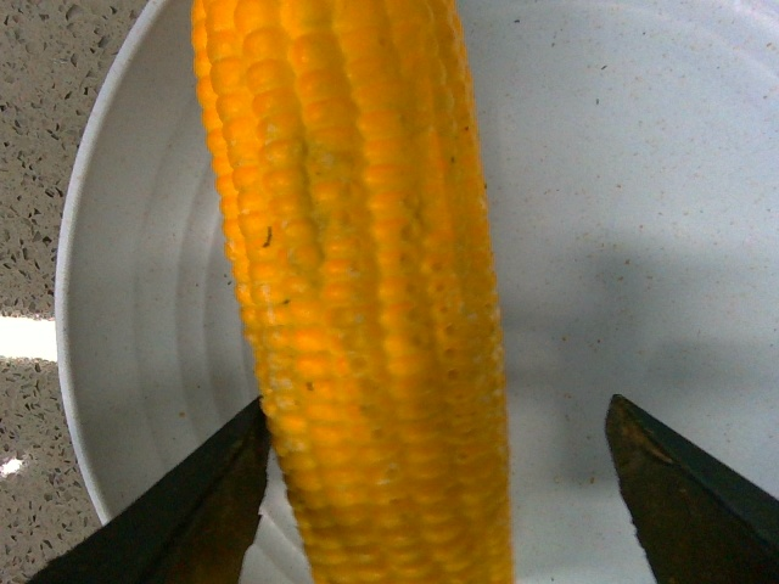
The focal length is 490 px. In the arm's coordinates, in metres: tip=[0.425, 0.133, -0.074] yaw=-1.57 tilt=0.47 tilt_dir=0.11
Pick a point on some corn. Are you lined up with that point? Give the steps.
Corn: at (338, 118)
Going straight down, the gripper lands at: (428, 406)
Offset right in the picture ≈ -0.014 m
Offset up in the picture ≈ 0.050 m
Picture right, in the arm's axes = (cos(yaw), sin(yaw)) = (cos(-1.57), sin(-1.57)) = (0.001, -1.000)
Picture up, in the arm's axes = (-sin(yaw), cos(yaw)) = (1.000, 0.001)
Move = offset right × picture right + offset up × picture up = -0.014 × (0.001, -1.000) + 0.050 × (1.000, 0.001) = (0.050, 0.014) m
Goal = tip + move = (0.425, 0.133) + (0.050, 0.014) = (0.475, 0.147) m
Distance to move = √(0.050² + 0.014²) = 0.052 m
Lined up (within 0.02 m)? 0.052 ≥ 0.02, so no
